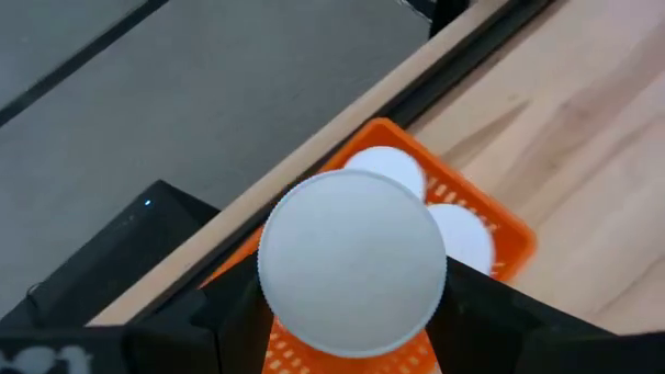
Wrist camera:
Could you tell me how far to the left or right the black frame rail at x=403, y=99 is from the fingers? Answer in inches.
2.0 inches right
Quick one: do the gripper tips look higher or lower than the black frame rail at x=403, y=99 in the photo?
lower
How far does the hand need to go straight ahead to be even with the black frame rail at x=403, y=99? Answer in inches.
6.7 inches
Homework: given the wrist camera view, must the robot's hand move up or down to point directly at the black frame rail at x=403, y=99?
up
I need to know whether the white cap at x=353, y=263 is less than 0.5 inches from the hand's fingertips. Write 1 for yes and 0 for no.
0
